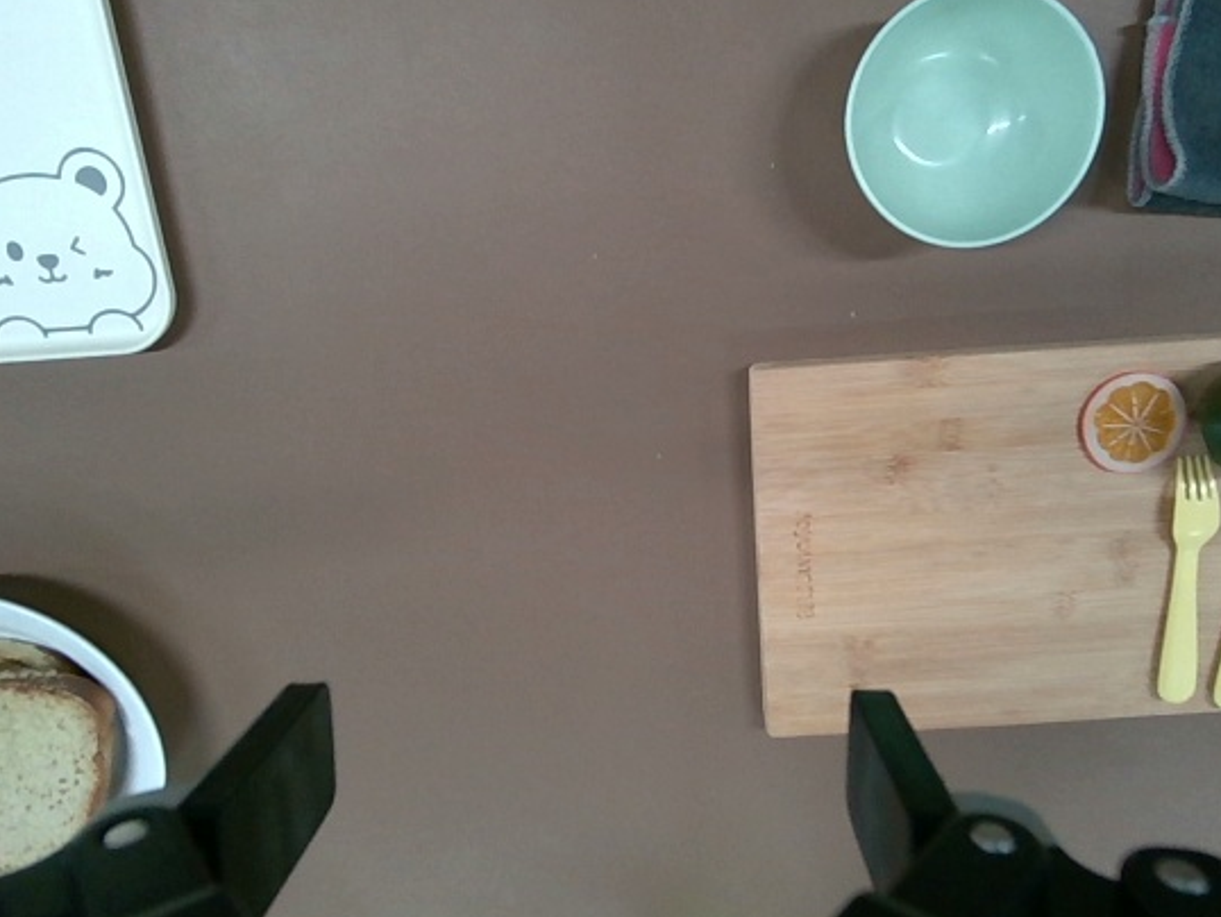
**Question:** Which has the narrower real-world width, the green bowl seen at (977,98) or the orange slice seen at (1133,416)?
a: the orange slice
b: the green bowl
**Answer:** a

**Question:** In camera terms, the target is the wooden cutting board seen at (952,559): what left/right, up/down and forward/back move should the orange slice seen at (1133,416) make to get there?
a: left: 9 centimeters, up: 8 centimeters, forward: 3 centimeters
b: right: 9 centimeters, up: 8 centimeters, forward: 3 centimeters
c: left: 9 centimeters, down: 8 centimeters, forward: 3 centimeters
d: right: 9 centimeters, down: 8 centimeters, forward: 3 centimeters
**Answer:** c

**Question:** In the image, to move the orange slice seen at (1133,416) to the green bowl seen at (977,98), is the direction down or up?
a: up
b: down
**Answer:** a

